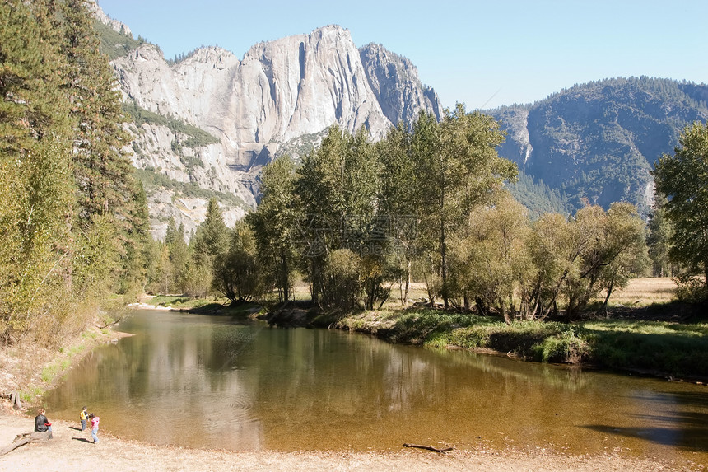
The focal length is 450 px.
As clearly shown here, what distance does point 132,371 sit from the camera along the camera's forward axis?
27297 millimetres

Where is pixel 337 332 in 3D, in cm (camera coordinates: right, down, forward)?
(-166, 995, 4603)

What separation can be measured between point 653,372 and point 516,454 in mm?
15714

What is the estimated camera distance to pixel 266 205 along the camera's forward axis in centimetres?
5934

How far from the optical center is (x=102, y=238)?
112ft

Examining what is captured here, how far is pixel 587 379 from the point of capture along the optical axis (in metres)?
24.0

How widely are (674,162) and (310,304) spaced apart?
149ft

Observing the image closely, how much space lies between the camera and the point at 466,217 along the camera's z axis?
40.5 m

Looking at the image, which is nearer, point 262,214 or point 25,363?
point 25,363

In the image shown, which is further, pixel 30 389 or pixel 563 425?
pixel 30 389

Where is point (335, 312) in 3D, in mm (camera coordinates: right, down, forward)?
(-2147, 8874, 51625)

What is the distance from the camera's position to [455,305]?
4234cm

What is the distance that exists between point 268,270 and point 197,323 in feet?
44.8

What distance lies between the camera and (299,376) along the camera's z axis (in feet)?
85.1

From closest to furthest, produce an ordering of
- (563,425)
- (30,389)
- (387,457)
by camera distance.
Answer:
1. (387,457)
2. (563,425)
3. (30,389)

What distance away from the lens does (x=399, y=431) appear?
16.4 meters

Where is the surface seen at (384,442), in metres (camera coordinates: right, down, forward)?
(1.02, 7.05, 15.19)

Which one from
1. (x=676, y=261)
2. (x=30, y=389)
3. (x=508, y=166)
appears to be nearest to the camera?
(x=30, y=389)

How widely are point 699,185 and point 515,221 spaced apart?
14.5m

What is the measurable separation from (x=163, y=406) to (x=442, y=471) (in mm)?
13185

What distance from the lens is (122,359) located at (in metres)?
31.4

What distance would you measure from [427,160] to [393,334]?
1696 cm
